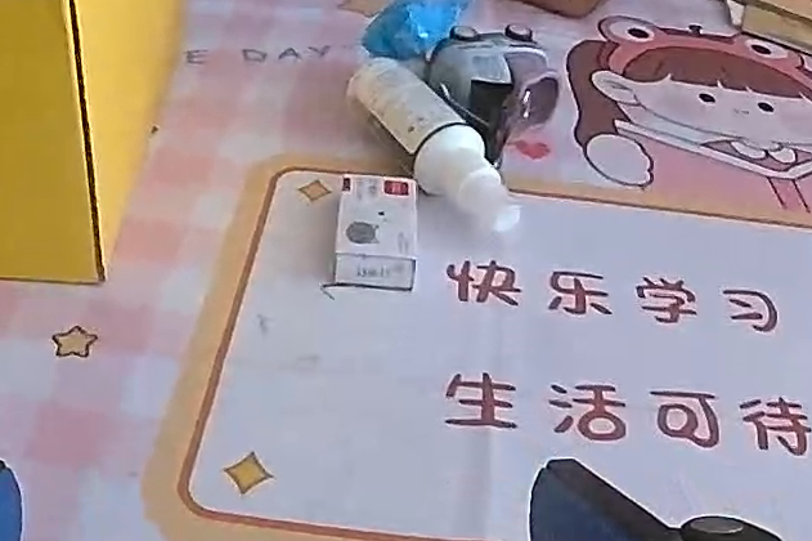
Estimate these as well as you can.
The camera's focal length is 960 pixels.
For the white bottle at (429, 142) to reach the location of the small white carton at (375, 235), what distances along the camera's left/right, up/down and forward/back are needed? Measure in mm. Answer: left: 26, down: 38, back: 29
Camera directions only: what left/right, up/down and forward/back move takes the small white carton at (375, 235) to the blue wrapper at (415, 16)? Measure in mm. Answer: right: 27, up: 102, forward: 69
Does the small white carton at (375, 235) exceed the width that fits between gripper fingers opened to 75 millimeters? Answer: No.
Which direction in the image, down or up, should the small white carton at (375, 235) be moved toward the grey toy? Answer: up
